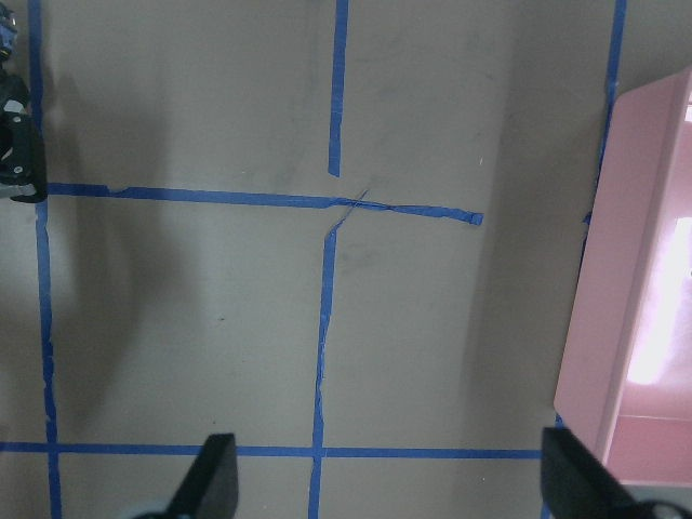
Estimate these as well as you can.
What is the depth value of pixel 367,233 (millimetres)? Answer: 440 mm.
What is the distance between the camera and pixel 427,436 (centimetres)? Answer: 48.0 cm.
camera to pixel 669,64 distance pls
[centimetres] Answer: 43.0 cm.
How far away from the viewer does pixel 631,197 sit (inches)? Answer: 15.3 in.
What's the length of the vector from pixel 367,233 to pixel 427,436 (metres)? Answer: 0.205 m.
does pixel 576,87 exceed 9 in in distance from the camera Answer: Yes.
